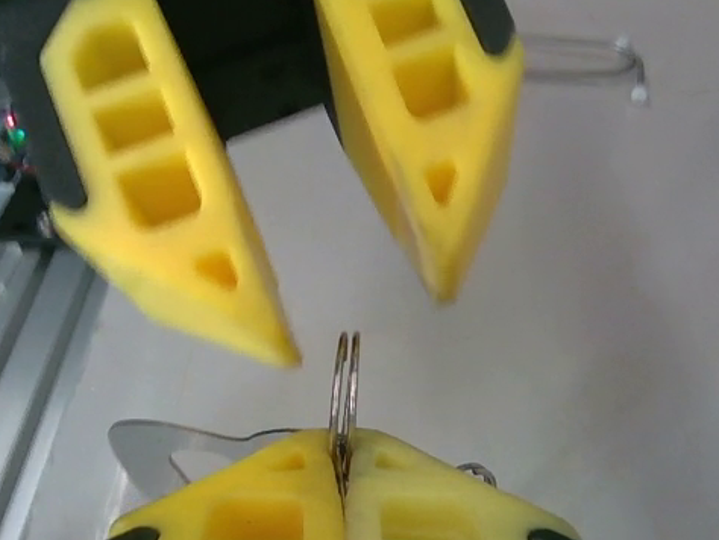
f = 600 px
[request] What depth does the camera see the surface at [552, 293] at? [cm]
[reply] 34.0 centimetres
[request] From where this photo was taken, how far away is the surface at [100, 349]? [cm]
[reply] 30.8 centimetres
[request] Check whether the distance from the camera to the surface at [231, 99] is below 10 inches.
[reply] Yes
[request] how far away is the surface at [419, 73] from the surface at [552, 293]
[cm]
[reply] 27.0 centimetres
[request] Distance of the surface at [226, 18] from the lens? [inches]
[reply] 4.9 inches
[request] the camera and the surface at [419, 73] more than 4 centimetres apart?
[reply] Yes
